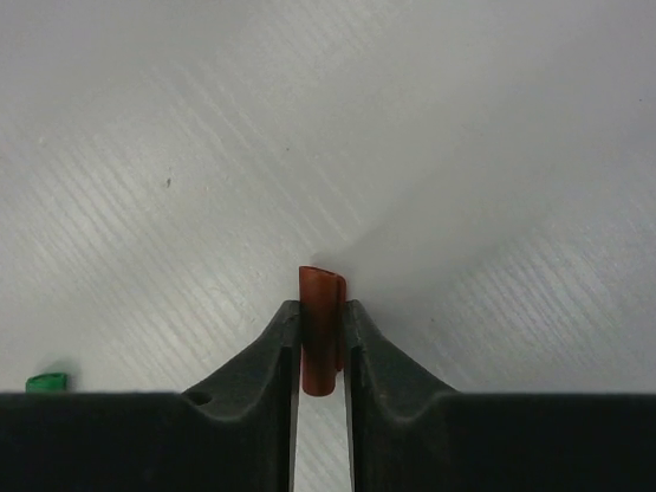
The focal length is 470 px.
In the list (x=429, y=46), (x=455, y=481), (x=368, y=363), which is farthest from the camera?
(x=429, y=46)

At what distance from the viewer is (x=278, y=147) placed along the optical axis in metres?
0.144

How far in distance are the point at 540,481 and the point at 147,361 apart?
0.153 m

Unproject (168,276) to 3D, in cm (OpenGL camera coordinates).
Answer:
(-5.3, -1.0, -15.5)

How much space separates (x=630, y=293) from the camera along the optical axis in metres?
0.138

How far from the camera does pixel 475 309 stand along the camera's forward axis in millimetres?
144

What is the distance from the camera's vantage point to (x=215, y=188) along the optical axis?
14.8 centimetres

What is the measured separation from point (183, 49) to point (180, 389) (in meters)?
0.112

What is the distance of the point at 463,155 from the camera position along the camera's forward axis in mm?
137

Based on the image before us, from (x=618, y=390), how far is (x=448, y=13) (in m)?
0.125

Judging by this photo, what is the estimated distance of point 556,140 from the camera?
0.439 feet

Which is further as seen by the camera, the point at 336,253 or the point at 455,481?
the point at 336,253

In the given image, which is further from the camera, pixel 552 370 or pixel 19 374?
pixel 19 374

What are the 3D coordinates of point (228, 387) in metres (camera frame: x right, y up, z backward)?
(-0.017, -0.025, -0.080)

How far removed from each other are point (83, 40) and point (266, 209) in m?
0.078

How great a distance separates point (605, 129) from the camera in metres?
0.132

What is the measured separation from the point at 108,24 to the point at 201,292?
0.290 feet

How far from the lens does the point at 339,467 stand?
158 millimetres

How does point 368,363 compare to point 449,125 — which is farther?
point 449,125

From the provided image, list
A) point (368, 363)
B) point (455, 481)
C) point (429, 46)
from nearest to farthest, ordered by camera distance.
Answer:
point (455, 481)
point (368, 363)
point (429, 46)

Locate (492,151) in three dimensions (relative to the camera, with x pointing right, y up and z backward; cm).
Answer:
(4.8, 2.7, -13.6)

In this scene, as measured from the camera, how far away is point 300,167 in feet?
0.472
